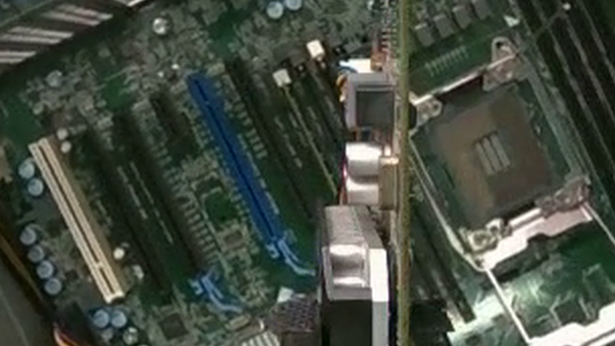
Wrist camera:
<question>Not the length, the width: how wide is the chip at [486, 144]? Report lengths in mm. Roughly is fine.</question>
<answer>48 mm</answer>
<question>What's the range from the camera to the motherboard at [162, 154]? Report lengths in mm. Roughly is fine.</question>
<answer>397 mm</answer>
